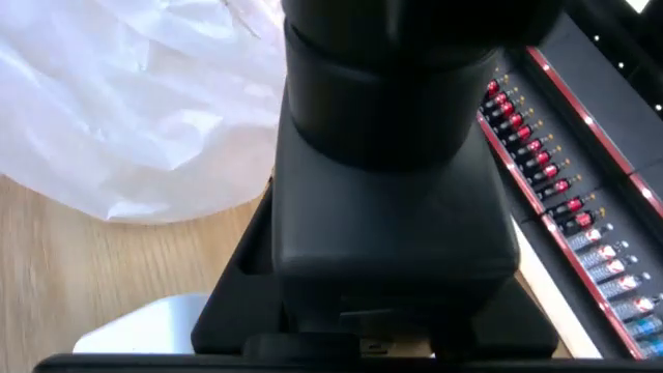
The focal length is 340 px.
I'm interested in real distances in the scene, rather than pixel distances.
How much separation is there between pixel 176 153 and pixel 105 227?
0.07 metres

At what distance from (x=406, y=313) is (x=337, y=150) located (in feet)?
0.12

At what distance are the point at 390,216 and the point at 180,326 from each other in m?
0.09

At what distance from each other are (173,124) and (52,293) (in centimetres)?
8.6

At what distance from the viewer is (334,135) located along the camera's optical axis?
65 mm

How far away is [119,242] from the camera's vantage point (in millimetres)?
172

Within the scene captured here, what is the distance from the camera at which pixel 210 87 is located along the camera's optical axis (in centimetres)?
13.5

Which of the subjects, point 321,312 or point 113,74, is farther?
point 113,74

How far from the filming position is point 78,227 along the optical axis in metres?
0.16

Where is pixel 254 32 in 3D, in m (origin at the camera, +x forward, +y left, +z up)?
(0.142, 0.032, 0.065)

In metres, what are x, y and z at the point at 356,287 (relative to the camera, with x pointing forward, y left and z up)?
(0.062, -0.005, -0.019)

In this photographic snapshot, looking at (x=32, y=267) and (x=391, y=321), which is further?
(x=32, y=267)

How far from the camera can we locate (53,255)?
0.14 m

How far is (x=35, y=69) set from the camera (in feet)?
0.35

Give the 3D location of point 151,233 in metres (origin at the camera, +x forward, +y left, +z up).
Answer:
(0.191, 0.101, -0.027)

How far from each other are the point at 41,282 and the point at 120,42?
102 mm

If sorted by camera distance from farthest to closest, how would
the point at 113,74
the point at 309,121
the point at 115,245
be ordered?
the point at 115,245, the point at 113,74, the point at 309,121

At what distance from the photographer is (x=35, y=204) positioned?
14.7cm

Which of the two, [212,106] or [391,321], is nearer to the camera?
[391,321]

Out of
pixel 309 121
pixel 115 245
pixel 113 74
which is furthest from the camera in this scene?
pixel 115 245

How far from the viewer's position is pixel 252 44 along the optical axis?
143 mm

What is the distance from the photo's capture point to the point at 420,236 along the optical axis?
2.46 inches

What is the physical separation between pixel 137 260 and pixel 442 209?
0.553ft
